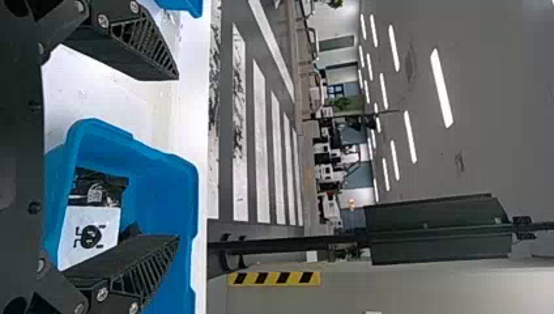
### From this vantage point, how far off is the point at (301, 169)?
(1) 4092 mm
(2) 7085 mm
(2)

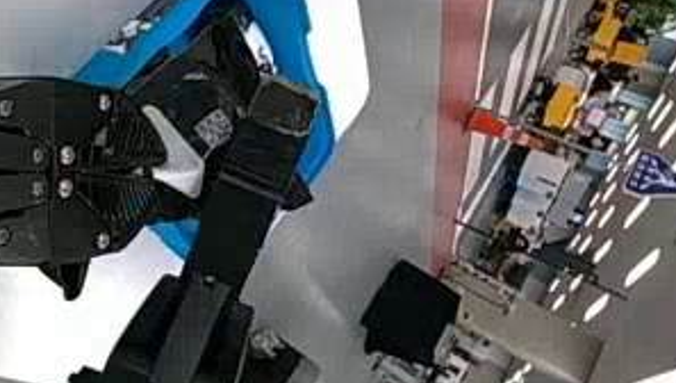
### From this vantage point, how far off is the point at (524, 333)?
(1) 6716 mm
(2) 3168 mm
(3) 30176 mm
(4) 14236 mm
(1)

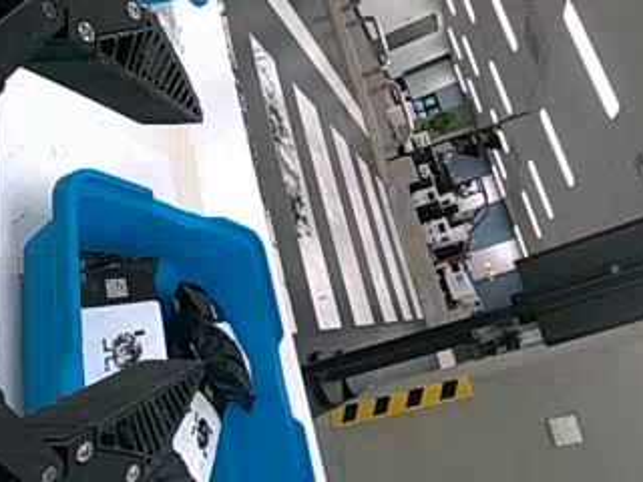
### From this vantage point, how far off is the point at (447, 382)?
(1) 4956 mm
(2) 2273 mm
(2)

